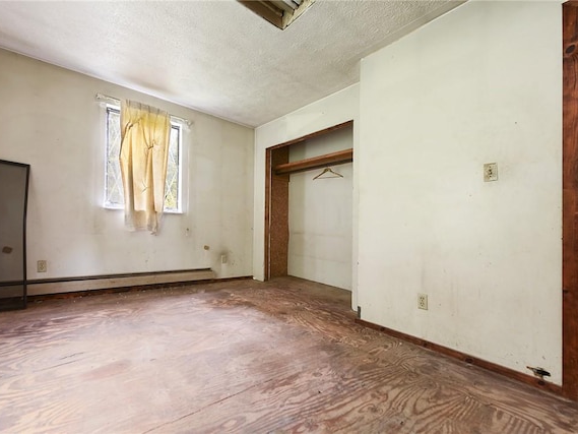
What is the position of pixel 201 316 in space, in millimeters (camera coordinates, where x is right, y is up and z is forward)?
(-868, -979, 2500)

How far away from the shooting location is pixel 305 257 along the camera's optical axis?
4.47 meters

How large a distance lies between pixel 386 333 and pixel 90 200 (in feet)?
11.5

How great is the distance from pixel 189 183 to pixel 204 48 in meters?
1.91

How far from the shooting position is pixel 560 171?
1.54m

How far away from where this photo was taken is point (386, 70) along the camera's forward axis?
7.83 feet

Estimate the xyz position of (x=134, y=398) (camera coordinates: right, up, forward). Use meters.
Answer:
(-0.79, -0.93, 1.28)

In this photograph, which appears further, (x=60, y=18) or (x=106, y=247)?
(x=106, y=247)

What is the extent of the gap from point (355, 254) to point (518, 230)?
143 centimetres

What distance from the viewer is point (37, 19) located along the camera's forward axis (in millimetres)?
2084

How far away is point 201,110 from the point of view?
3871 millimetres

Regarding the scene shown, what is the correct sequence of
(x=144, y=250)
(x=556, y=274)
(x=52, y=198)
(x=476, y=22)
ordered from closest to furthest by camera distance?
(x=556, y=274) < (x=476, y=22) < (x=52, y=198) < (x=144, y=250)

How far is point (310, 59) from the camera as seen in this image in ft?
8.63

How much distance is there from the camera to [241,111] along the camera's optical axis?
3.89 metres

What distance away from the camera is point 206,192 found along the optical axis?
13.2 feet

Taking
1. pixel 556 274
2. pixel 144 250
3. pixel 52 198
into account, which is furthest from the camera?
pixel 144 250

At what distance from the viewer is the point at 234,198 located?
171 inches

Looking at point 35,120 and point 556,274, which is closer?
point 556,274

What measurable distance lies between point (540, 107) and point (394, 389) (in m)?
1.86

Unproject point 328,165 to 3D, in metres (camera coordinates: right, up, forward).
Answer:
(0.60, 0.80, 4.02)

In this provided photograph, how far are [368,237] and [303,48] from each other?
6.21ft

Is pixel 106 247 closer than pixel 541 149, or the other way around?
pixel 541 149

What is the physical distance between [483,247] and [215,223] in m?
3.41
